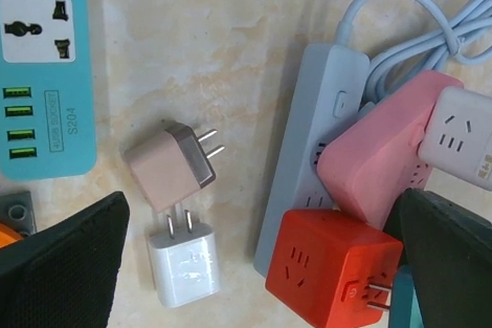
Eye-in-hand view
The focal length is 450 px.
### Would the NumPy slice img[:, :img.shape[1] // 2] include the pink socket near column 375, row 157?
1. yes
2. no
2

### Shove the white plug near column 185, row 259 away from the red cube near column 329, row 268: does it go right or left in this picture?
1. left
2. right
1

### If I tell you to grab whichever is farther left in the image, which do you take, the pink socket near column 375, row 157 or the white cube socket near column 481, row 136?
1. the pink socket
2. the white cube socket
1

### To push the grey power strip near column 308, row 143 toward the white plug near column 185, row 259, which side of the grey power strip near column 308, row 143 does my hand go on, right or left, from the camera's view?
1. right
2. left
1

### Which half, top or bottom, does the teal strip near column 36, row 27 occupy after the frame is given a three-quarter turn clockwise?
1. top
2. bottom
2

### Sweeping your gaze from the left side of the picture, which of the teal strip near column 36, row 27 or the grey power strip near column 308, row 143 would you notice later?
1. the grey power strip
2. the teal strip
1

